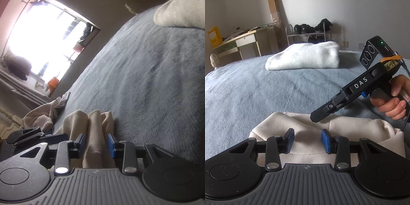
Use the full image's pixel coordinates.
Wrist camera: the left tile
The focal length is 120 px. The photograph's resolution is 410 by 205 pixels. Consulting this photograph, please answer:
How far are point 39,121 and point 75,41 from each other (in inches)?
74.92

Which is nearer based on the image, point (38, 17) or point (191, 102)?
point (191, 102)

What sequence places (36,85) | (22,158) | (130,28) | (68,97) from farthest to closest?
(36,85) > (68,97) > (130,28) > (22,158)

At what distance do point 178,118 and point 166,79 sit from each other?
0.069 meters

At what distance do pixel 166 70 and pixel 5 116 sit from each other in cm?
208.2

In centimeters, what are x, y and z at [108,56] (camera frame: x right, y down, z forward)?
(2.9, -23.0, 55.2)

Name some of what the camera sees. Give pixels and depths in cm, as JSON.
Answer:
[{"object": "waffle-checked tan cloth", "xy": [40, 116], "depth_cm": 73.3}, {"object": "orange pot", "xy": [53, 82], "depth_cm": 190.4}]

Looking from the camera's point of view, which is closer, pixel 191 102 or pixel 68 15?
pixel 191 102

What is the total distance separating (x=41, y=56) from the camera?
2.206 meters

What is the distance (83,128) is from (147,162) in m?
0.121

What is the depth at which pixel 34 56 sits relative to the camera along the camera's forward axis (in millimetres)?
2186

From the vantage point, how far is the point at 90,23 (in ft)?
5.215

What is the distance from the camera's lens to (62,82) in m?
1.816

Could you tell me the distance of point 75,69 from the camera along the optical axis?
169.9cm

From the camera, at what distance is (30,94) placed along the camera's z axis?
5.619 ft

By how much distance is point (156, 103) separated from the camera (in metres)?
0.146

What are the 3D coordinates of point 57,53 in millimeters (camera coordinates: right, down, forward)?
(-927, -1039, 2201)

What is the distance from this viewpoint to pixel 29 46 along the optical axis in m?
2.027
